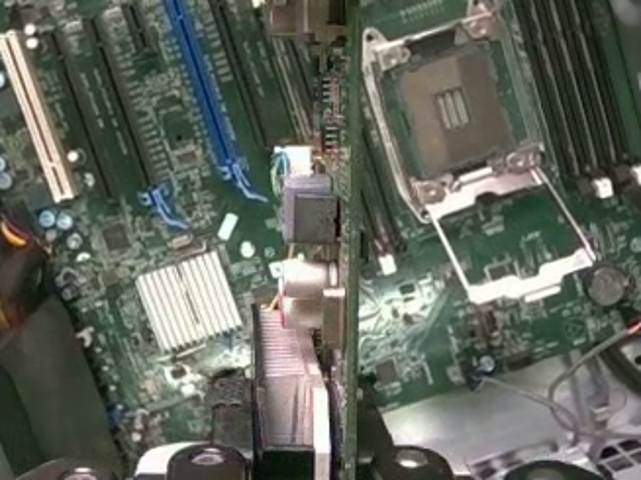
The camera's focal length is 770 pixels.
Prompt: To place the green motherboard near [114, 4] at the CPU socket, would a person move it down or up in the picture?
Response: down

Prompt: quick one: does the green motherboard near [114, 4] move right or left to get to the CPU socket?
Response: right

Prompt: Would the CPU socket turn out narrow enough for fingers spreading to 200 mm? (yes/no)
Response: Yes.

